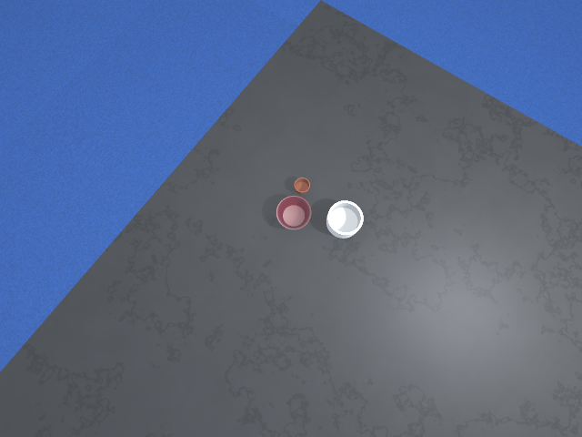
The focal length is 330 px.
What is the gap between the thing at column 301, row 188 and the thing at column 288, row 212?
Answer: 0.013 metres.
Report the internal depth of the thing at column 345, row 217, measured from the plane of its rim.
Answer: 0.030 metres.
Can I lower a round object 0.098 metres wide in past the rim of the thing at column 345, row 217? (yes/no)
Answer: No.
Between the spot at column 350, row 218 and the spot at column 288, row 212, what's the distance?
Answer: 0.125 metres.
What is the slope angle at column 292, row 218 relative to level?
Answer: 0°.
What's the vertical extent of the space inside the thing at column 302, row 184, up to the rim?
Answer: 0.015 metres.
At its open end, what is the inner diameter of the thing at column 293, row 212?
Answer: 0.065 metres.
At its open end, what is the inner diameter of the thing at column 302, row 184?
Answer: 0.029 metres.
